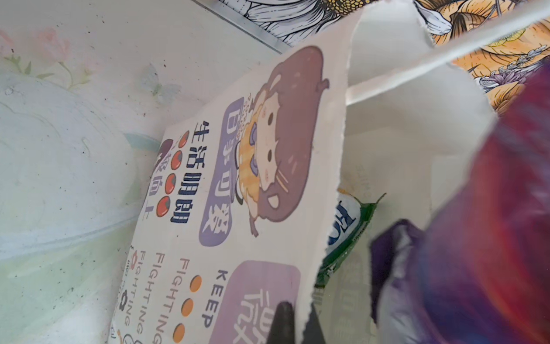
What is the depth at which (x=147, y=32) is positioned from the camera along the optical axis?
33.1 cm

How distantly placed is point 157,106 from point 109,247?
0.14m

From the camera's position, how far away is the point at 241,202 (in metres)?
0.14

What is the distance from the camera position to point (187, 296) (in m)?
0.16

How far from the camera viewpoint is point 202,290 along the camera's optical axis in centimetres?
14.9

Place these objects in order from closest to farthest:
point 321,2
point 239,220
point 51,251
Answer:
point 239,220 < point 51,251 < point 321,2

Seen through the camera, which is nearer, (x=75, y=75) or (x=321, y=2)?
(x=75, y=75)

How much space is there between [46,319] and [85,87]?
0.606 feet

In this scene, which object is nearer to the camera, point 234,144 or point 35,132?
point 234,144

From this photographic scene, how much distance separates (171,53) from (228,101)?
0.20m

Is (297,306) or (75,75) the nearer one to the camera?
(297,306)

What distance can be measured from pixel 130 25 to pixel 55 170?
161mm

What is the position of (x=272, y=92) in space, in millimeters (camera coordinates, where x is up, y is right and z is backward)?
(36, -1, -140)

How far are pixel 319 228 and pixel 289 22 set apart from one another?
42.7 cm

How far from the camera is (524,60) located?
0.48 meters

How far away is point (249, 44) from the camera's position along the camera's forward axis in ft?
1.38

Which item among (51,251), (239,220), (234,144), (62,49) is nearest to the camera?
(239,220)

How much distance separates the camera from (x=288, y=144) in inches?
4.70

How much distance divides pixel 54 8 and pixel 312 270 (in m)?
0.33

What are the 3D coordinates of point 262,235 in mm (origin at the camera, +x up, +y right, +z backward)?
(-23, -4, -121)

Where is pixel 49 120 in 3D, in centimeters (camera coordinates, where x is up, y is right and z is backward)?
(4.2, -19.2, -26.5)

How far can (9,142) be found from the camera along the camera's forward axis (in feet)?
0.81

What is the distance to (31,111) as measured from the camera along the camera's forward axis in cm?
25.9
